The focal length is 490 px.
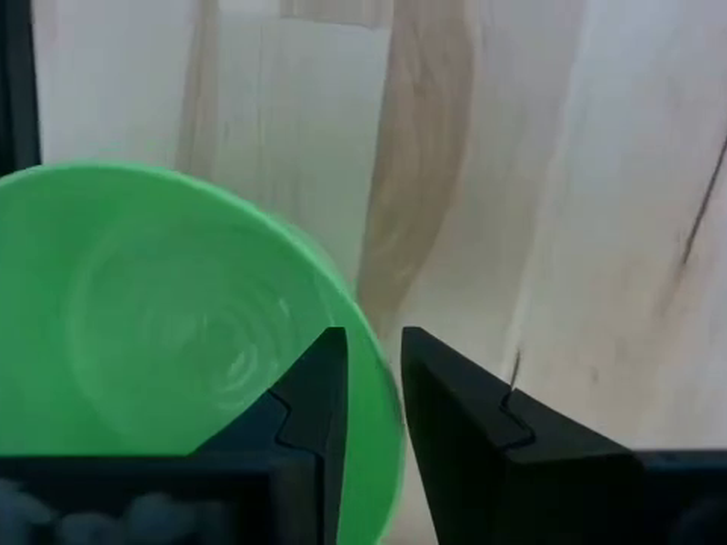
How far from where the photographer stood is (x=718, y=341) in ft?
0.426

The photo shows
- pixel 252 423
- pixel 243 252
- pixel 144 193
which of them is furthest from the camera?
pixel 243 252

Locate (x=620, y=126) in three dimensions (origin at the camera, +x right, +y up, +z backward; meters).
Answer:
(0.061, 0.035, -0.118)

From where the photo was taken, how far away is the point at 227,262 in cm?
13.6

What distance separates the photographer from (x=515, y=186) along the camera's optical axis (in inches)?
4.92

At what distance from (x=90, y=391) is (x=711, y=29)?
18.3 centimetres

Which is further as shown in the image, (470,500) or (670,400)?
(670,400)

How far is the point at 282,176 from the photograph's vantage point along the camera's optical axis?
0.131m

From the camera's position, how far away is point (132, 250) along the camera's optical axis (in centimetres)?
13.2

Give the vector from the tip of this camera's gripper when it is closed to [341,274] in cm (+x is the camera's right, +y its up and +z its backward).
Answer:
(-1.1, 1.7, -2.7)

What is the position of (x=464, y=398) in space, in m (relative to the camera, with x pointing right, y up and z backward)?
(0.015, -0.019, -0.074)

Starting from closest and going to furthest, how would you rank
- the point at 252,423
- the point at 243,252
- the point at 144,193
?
the point at 252,423
the point at 144,193
the point at 243,252

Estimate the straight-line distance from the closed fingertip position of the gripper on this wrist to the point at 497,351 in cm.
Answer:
4.3

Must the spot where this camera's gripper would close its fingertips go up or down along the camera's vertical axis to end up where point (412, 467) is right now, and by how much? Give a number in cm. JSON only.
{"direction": "down", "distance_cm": 4.1}

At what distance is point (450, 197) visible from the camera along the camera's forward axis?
128 millimetres

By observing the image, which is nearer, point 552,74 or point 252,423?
point 252,423

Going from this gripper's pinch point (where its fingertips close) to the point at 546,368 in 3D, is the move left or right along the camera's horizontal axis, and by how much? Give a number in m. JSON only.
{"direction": "right", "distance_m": 0.045}

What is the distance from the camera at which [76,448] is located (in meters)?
0.133

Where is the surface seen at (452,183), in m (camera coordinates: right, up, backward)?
(0.022, 0.023, -0.127)

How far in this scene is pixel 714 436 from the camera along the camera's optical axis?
13.7cm

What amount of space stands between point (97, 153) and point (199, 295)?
0.050 m

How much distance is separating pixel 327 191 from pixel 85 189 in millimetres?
58

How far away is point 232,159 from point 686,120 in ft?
0.366

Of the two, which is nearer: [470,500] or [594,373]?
[470,500]

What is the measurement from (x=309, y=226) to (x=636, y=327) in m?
0.090

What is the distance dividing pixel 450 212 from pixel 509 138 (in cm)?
2.3

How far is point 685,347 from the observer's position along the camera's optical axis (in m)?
0.131
